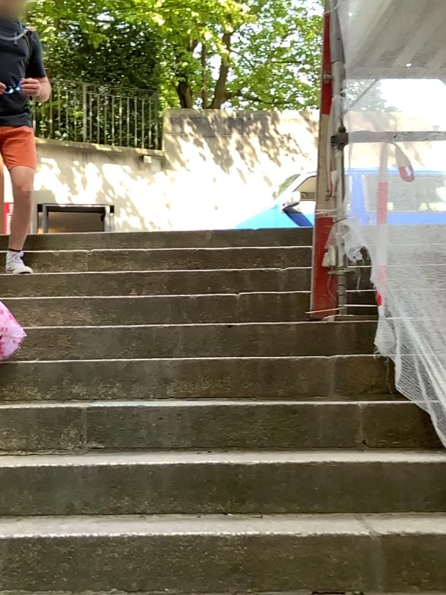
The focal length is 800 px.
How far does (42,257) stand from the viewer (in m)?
4.63

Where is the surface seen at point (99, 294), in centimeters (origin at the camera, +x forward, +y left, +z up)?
(420, 65, 1)

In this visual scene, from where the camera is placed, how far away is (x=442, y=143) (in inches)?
104

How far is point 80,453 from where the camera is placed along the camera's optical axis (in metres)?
2.80

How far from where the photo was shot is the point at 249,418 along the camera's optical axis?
118 inches

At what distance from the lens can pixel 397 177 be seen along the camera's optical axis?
10.1 ft

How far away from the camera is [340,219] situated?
3.86 meters

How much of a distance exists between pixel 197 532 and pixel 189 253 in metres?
2.58

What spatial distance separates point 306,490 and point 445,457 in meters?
0.47

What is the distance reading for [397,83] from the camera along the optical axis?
10.1 feet

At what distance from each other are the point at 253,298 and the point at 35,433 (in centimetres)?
151

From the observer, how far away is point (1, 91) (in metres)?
4.26

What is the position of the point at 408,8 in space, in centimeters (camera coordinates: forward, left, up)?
(297, -66, 104)

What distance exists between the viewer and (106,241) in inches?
193

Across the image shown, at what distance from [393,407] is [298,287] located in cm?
123

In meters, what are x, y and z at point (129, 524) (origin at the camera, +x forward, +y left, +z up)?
(2.30, 0.27, -0.66)
